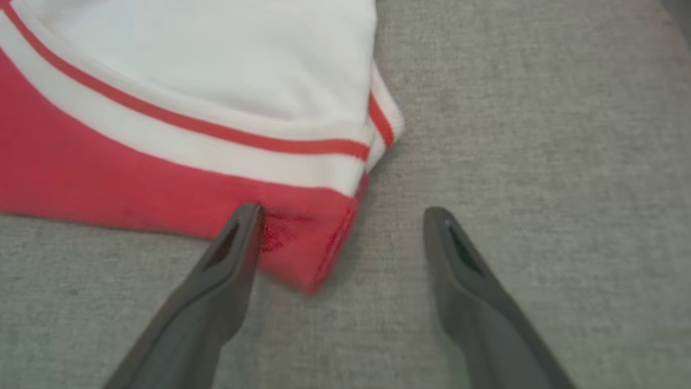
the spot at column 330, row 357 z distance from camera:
10 centimetres
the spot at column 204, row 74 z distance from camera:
12 centimetres
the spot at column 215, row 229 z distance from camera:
11 centimetres
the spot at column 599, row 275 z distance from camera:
10 centimetres
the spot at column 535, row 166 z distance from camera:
11 centimetres
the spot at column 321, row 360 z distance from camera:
10 centimetres
